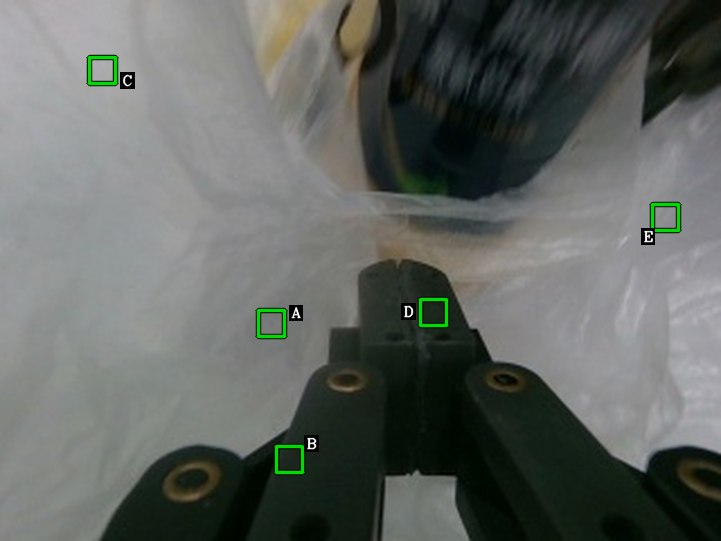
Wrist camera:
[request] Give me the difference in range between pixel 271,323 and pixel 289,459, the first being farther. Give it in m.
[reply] 0.105m
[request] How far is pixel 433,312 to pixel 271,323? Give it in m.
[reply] 0.086m
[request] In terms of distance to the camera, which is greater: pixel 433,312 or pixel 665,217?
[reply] Pixel 665,217
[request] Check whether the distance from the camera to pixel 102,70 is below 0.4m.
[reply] Yep
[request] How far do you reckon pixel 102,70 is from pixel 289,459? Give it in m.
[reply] 0.185m
